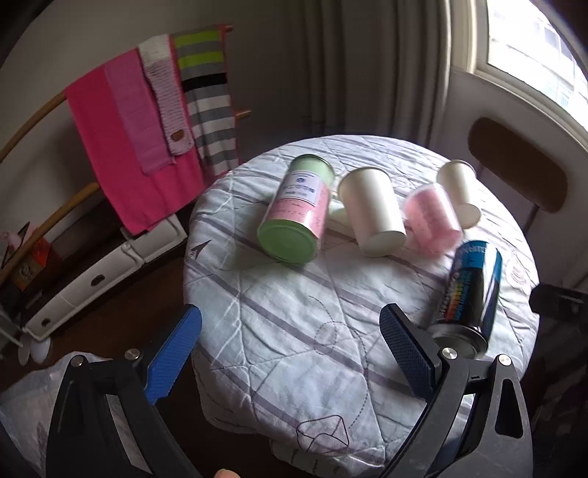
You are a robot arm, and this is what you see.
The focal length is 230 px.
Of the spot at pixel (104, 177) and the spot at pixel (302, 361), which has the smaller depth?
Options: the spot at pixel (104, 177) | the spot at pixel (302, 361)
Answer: the spot at pixel (302, 361)
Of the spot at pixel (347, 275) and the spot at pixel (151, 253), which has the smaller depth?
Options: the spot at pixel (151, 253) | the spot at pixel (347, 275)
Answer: the spot at pixel (347, 275)
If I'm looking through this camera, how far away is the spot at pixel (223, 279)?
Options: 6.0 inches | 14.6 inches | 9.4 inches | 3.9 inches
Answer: 9.4 inches
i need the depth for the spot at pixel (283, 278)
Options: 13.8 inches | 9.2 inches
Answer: 9.2 inches
